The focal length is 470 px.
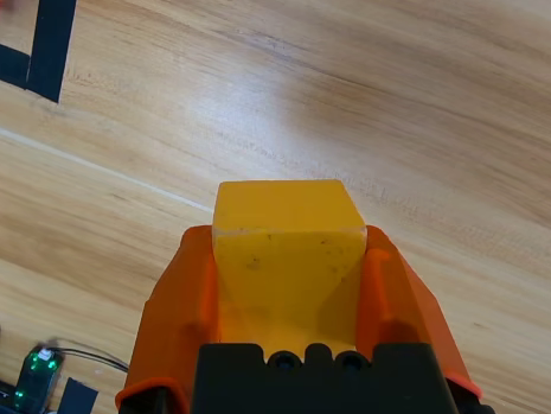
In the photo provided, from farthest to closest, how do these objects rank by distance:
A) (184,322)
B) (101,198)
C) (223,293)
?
(101,198), (223,293), (184,322)

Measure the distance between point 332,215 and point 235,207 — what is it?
0.029 m

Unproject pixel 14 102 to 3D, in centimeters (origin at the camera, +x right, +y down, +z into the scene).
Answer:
(-15.2, -6.1, 26.7)

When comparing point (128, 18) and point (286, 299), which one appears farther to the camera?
point (128, 18)

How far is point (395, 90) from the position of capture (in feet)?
0.795

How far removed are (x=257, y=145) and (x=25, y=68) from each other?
138 mm

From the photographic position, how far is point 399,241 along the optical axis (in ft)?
0.895

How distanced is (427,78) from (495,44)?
0.035 meters

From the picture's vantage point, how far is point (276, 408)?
71mm

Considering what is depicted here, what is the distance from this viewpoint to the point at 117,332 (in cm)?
32.1

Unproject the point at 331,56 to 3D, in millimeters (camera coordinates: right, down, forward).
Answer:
(28, -77, 239)

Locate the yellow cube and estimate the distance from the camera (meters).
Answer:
[288, 240], 0.126 meters

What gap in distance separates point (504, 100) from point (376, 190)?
7.9cm

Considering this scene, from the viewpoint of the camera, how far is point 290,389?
74 mm

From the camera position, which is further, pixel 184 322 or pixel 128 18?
pixel 128 18

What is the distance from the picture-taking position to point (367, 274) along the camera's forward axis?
12.5cm

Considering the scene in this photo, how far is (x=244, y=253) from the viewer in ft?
0.417

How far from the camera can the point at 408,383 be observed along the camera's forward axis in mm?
75
